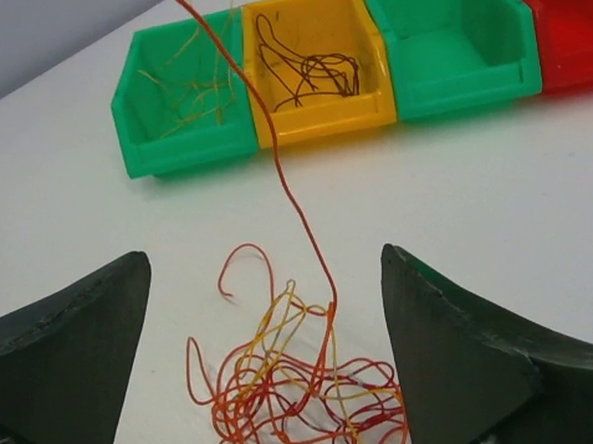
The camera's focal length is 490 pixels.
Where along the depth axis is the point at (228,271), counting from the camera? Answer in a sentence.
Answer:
That's 0.372 m.
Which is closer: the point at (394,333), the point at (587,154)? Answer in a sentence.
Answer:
The point at (394,333) is closer.
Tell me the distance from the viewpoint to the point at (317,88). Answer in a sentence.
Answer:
The point at (317,88) sits about 0.499 m away.
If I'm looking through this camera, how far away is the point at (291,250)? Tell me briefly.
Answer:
Approximately 0.374 m.
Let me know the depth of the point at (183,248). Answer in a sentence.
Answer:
I'd say 0.397 m.
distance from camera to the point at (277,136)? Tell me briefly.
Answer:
Around 0.417 m.
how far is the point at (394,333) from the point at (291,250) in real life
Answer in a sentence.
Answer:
They're about 0.240 m apart.
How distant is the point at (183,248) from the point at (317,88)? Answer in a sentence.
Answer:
It comes to 0.219 m.
